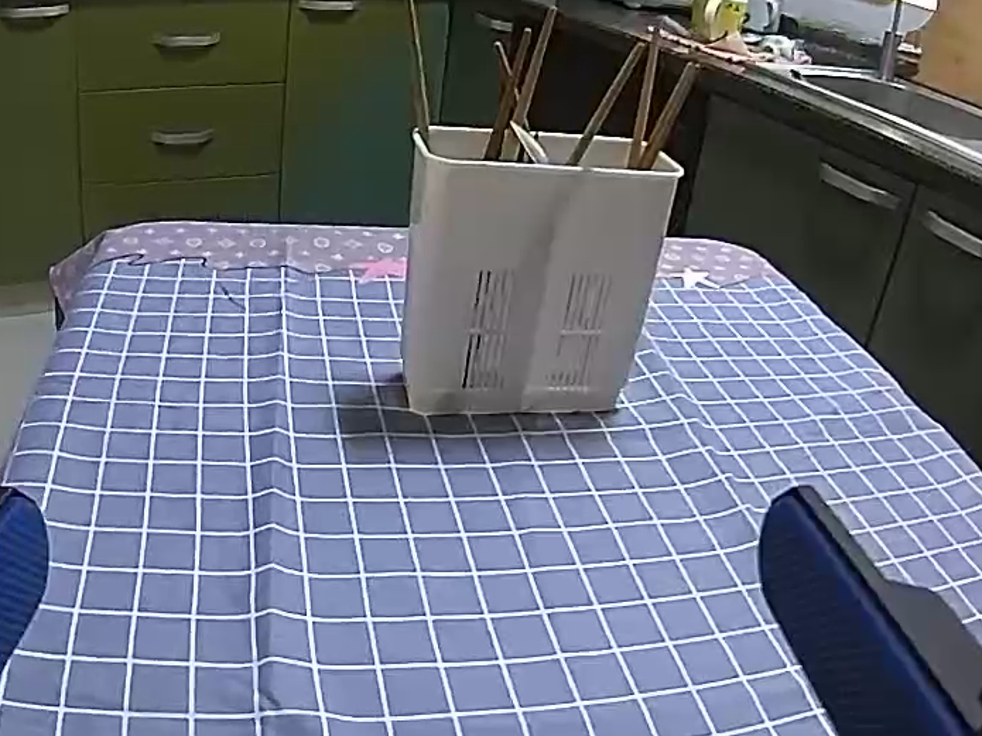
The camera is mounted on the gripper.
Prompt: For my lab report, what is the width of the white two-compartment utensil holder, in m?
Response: 0.140 m

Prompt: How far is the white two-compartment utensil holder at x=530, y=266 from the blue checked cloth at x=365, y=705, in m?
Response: 0.248 m

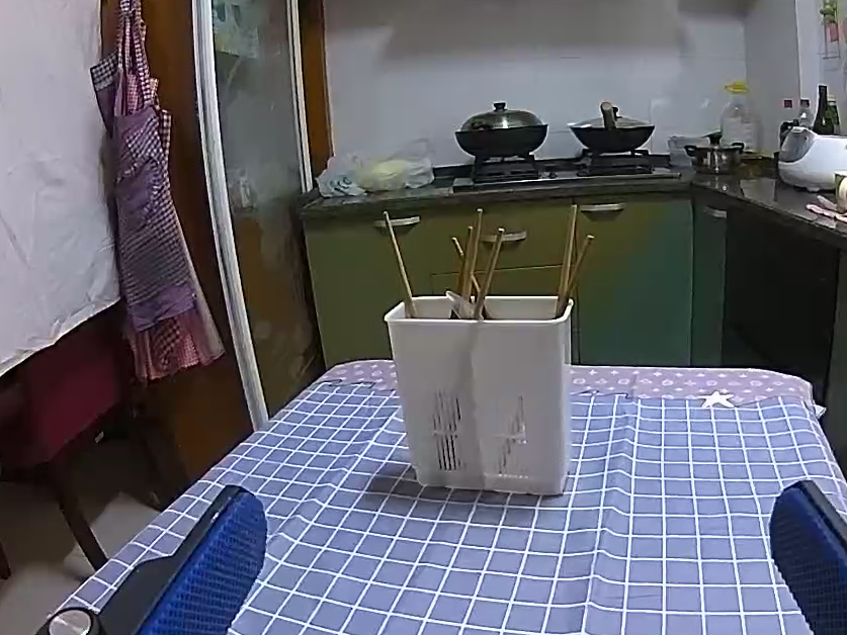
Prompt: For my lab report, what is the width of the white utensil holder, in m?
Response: 0.139 m

